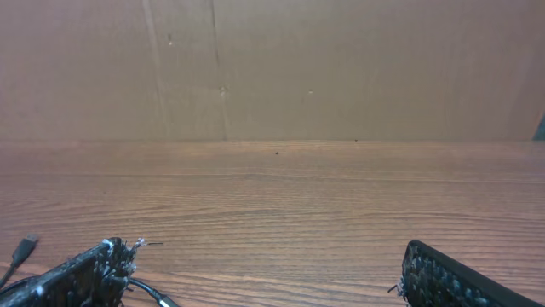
plug in view: yes
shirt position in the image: can't see any shirt
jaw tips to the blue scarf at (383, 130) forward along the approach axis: not visible
